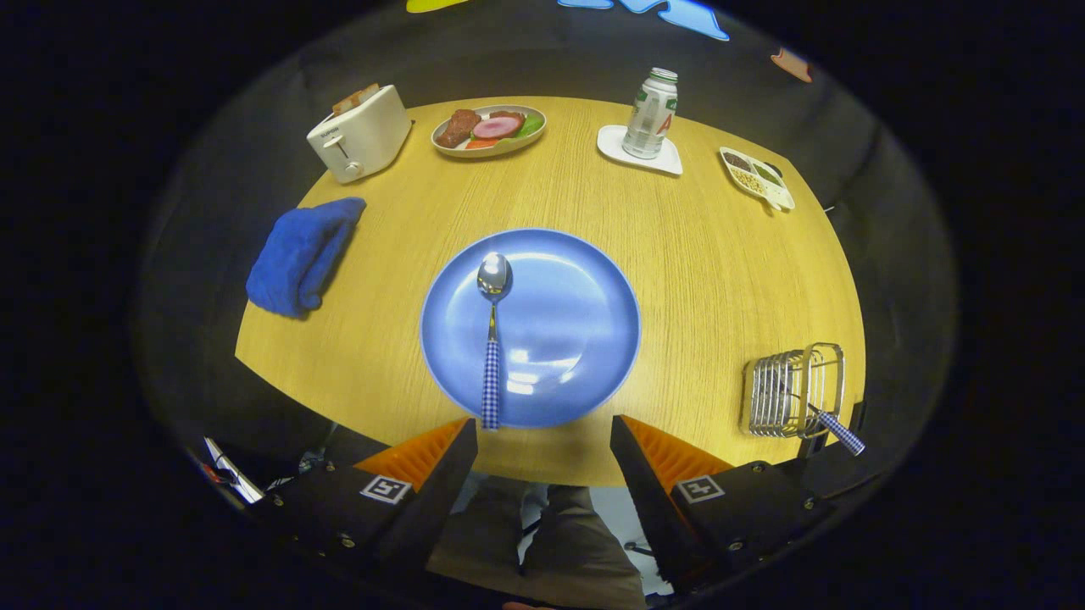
The blue plate seen at x=585, y=330 has a depth from the camera of 26.0 cm.
To fit around the blue plate seen at x=585, y=330, the fingers should spread 20.2 cm.
The segment joining the blue plate seen at x=585, y=330 and the spoon seen at x=492, y=330 has a length of 8.6 cm.
